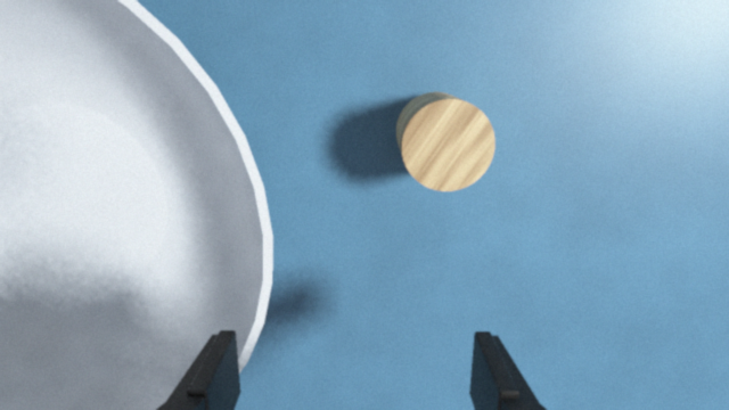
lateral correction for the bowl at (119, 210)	Left.
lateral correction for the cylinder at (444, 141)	Right.
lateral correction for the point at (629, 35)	Right.
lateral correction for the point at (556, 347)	Right.
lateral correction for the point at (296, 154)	Left.
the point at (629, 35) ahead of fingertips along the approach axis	2.6 inches.
